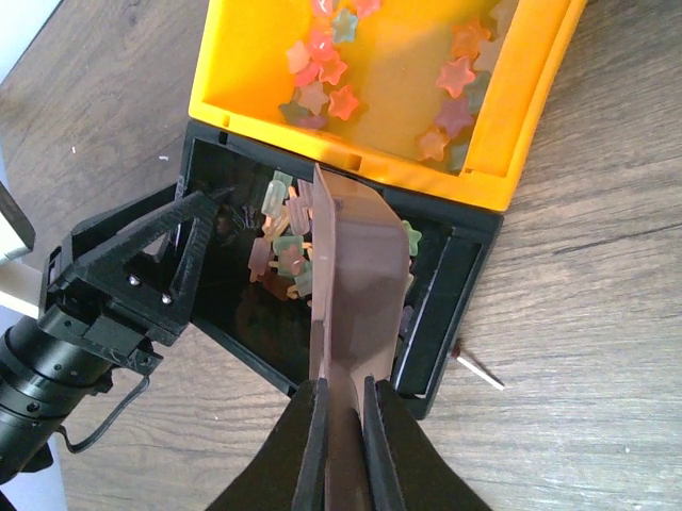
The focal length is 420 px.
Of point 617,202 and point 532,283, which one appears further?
point 532,283

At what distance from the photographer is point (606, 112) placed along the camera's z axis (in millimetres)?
196

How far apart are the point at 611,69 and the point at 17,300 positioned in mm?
324

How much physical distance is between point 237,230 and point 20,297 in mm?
133

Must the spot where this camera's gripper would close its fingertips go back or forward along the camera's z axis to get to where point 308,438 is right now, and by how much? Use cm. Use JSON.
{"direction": "back", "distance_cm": 2.8}

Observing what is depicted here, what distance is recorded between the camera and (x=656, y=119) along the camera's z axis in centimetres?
18.5

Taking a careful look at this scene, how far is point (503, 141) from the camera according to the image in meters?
0.185

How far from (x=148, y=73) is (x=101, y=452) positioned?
45.4 centimetres

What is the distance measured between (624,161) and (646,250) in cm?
4.3

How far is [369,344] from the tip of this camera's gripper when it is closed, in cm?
2.3

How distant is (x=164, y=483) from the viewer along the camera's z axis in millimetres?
440

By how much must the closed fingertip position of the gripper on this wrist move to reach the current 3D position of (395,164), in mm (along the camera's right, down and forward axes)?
(24, -75, 89)

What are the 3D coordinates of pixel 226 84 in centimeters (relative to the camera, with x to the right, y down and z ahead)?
(-6.7, -10.2, 24.5)

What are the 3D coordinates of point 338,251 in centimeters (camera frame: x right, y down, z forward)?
(0.0, -0.1, 11.0)

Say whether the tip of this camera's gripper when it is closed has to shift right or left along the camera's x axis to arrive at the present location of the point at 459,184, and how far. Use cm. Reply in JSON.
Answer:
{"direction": "right", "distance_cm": 5.3}

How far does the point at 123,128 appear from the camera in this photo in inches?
16.97

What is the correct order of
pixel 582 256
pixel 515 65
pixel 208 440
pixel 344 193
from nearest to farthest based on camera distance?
pixel 344 193, pixel 515 65, pixel 582 256, pixel 208 440

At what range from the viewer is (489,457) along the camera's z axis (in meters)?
0.241

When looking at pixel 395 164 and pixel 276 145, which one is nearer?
pixel 395 164

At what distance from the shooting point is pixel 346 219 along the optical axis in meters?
0.114

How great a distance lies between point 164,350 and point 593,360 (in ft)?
1.227

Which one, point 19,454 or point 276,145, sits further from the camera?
point 19,454

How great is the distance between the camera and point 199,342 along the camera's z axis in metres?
0.386

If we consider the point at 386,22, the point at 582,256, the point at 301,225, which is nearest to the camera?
the point at 582,256

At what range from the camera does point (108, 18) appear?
1.417 feet

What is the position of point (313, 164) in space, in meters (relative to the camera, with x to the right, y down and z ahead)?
(-0.012, -0.044, 0.199)

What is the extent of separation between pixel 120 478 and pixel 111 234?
1.252ft
